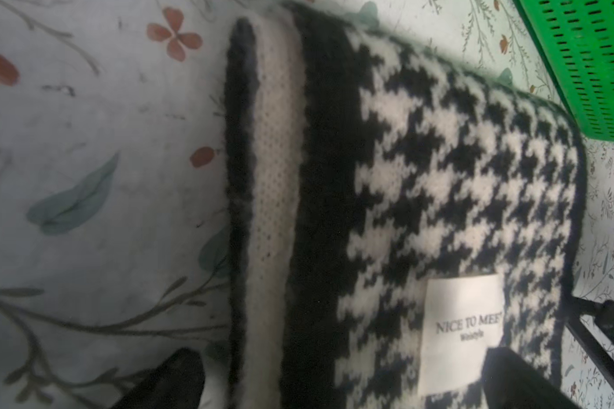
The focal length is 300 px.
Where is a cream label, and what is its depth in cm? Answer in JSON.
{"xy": [461, 333], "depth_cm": 11.9}
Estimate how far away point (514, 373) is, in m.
0.079
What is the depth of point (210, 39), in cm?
9.8
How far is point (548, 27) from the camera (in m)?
0.203
